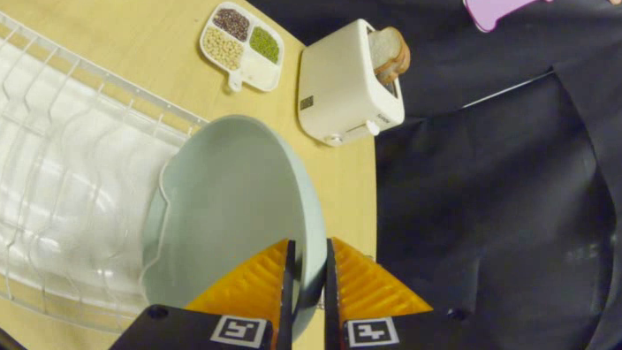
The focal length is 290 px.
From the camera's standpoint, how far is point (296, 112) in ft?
1.80

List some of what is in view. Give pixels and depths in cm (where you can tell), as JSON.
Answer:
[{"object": "small square black-and-white marker", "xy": [238, 330], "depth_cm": 6.6}, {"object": "wooden table", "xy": [139, 35], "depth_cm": 31.7}, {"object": "toaster", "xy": [346, 84], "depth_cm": 45.0}, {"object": "white dish rack", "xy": [24, 159]}]

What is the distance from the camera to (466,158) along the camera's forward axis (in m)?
0.86

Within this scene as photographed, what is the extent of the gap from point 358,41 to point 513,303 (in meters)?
0.95

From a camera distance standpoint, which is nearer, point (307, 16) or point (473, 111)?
point (307, 16)

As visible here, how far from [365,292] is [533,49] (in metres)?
0.99

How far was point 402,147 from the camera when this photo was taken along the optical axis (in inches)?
40.62

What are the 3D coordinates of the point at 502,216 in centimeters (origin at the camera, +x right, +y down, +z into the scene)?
(58.3, 17.4, 72.8)

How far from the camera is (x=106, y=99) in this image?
0.27 metres

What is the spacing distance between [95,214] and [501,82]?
1.13 metres

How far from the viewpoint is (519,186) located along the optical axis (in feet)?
2.35

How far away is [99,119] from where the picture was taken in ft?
0.87

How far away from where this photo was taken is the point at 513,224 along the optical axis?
696 millimetres

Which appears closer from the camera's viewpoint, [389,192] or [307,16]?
[307,16]

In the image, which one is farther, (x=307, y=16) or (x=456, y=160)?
(x=456, y=160)

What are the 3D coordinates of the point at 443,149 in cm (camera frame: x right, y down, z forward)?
(46.4, -8.8, 92.6)

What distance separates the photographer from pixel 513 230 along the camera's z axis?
0.69 m

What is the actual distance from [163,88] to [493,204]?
91.6 cm
